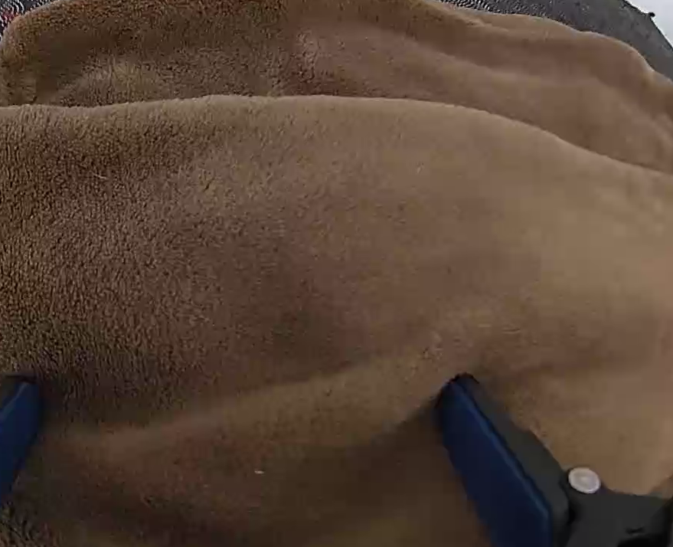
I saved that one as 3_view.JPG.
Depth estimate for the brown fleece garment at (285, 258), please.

About 10.9 centimetres

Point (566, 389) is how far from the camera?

About 12.4 centimetres

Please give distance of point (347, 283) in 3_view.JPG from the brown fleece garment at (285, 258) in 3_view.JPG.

About 1.6 centimetres

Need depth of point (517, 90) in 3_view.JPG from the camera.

About 21.7 centimetres

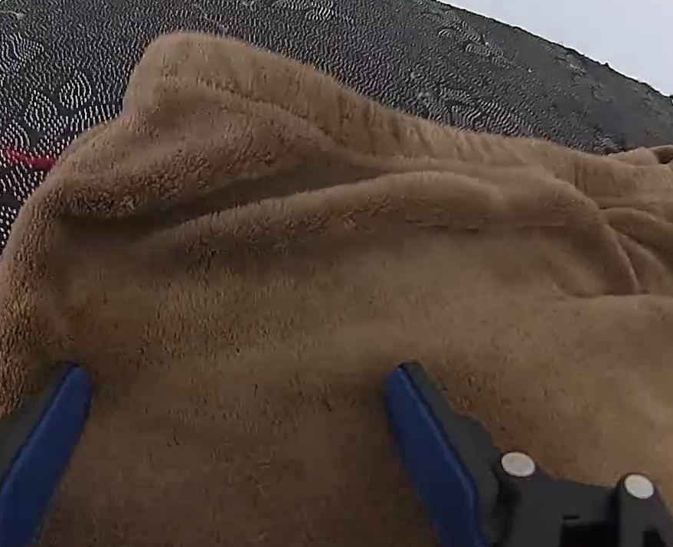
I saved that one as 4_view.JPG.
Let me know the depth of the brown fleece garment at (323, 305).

About 14.1 centimetres

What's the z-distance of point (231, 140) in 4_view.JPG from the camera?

About 13.5 centimetres

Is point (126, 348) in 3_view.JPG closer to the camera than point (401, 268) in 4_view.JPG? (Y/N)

Y

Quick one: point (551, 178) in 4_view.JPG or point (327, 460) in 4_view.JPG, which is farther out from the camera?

Point (551, 178) in 4_view.JPG

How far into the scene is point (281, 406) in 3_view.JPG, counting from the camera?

About 10.3 centimetres

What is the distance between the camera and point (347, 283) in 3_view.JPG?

About 11.2 centimetres

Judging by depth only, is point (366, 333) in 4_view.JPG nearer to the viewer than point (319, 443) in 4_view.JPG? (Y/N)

N

